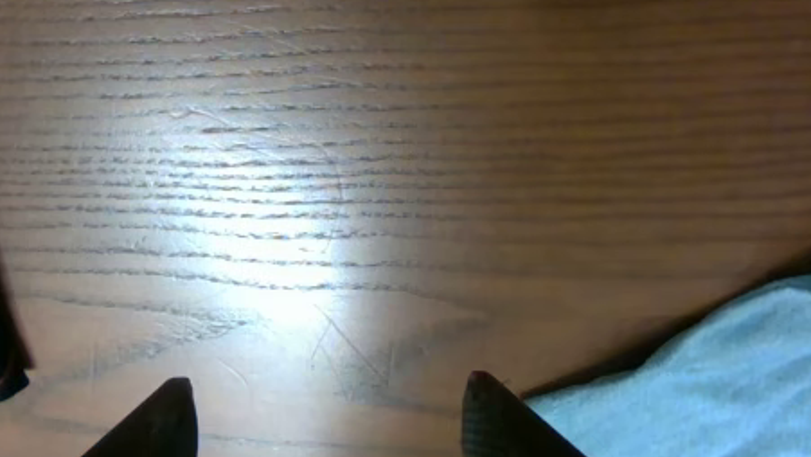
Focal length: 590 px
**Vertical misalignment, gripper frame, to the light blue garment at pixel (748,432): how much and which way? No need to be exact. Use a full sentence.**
In the eye-in-hand camera, the up/down gap between the gripper's aim and the light blue garment at pixel (748,432) is 10cm down.

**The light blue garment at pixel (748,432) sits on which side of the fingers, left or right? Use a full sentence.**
Relative to the end effector, the light blue garment at pixel (748,432) falls on the right.

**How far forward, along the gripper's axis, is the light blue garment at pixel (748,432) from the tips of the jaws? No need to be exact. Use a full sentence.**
Along the gripper's pointing direction, the light blue garment at pixel (748,432) lies ahead of the fingertips by 10cm.

